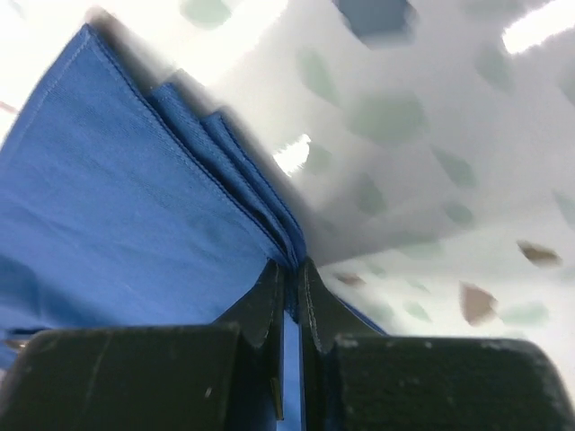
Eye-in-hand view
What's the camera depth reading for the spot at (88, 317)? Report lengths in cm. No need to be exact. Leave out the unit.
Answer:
23
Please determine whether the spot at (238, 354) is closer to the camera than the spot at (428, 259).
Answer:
yes
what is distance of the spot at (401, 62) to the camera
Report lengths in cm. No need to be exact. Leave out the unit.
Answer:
8
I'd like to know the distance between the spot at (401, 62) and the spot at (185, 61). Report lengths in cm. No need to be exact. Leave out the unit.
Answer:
6
